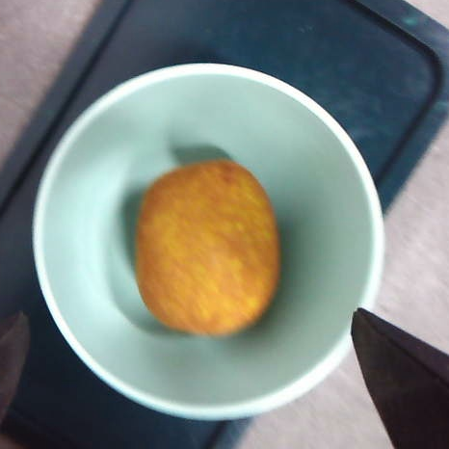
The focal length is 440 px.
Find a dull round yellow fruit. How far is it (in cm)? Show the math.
Location: (207, 239)
Edge pixels: (207, 162), (207, 333)
Size in pixels = 333 - 162 = 171 px
Actual size ≈ 6.8 cm
Depth = focal length · actual size / size in pixels = 440 · 6.8 / 171 = 17.5 cm
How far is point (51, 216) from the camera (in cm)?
17.1
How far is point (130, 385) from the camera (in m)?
0.159
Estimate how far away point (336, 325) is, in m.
0.161
